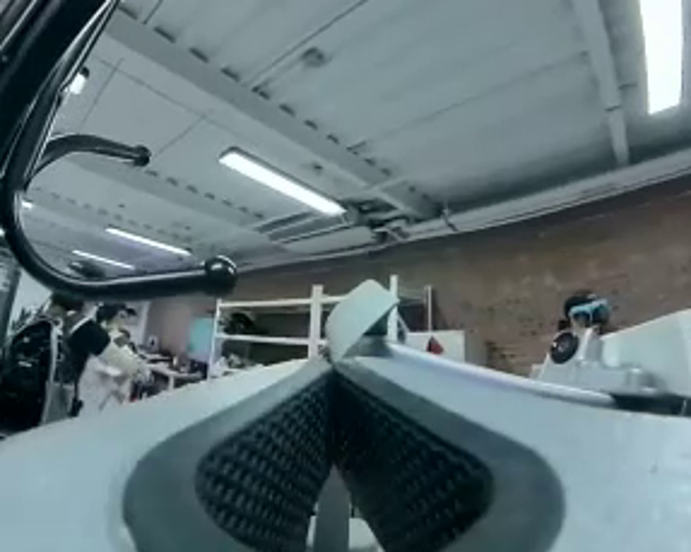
<question>What's the distance from my viewpoint to point (533, 143)? No need to be exact. Spell it out.</question>
<answer>two hundred fifty-eight centimetres</answer>
<question>I want to know how far point (6, 186) is from the camera. No need to be exact. Spell it out.</question>
<answer>twelve centimetres</answer>
<question>How big is the depth gap between point (458, 191) and point (304, 124)? No need to be exact. Spell it out.</question>
<answer>one hundred centimetres</answer>
<question>Give me the depth of point (405, 114). No need to be exact. Spell it out.</question>
<answer>two hundred thirty-three centimetres</answer>
<question>Tell me the distance between point (304, 124) and point (205, 206). No need to be exact. Spell it out.</question>
<answer>one hundred ninety-eight centimetres</answer>
